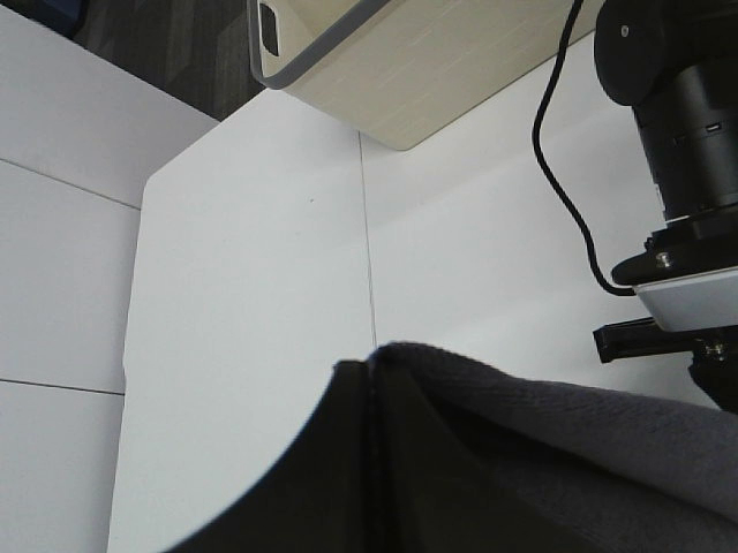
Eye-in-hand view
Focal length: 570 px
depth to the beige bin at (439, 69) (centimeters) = 59.0
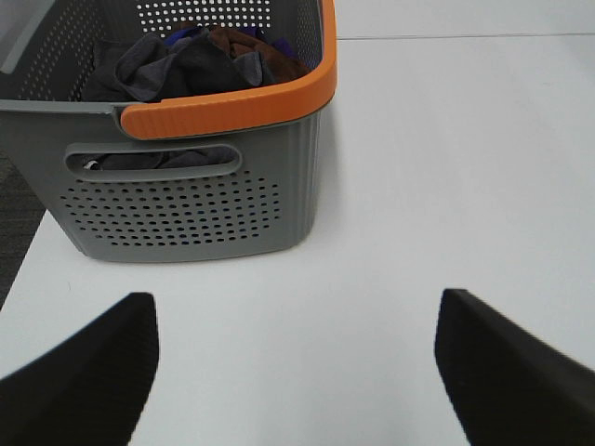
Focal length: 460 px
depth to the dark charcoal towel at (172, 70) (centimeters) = 39.9
